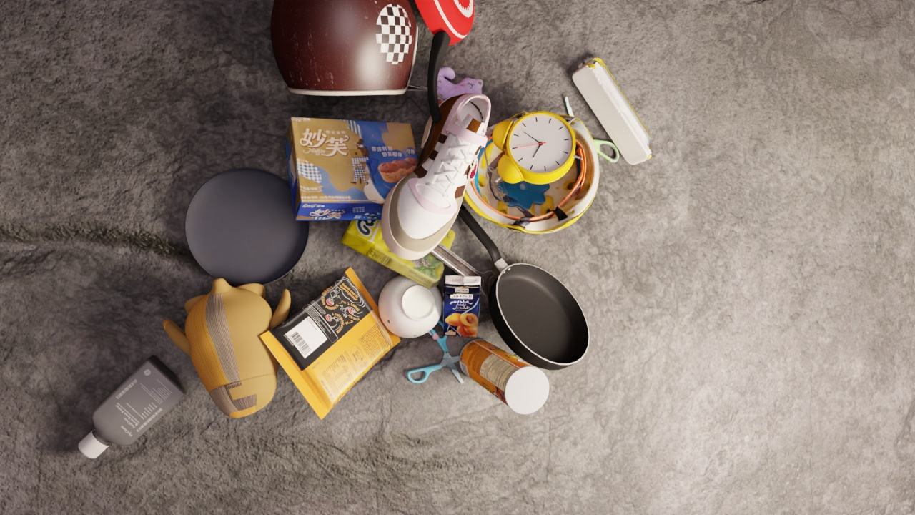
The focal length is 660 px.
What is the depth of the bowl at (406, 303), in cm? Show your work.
Endpoints: (378, 307), (441, 307)
True size ~ 11.1 cm
Apparent size = 441 - 378 = 63 px
Distance = focal length * true size / apparent size = 660 * 11.1 / 63 = 116.3 cm
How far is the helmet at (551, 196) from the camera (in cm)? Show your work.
Endpoints: (469, 183), (598, 183)
True size ~ 22.8 cm
Apparent size = 598 - 469 = 129 px
Distance = focal length * true size / apparent size = 660 * 22.8 / 129 = 116.7 cm
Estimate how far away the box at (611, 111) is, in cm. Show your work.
Endpoints: (583, 61), (646, 161)
True size ~ 21.9 cm
Apparent size = sqrt((646 - 583)**2 + (161 - 61)**2) = 118 px
Distance = focal length * true size / apparent size = 660 * 21.9 / 118 = 122.5 cm
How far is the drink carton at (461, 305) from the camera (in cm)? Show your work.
Endpoints: (462, 275), (460, 336)
True size ~ 10.4 cm
Apparent size = sqrt((462 - 460)**2 + (336 - 275)**2) = 61 px
Distance = focal length * true size / apparent size = 660 * 10.4 / 61 = 112.5 cm
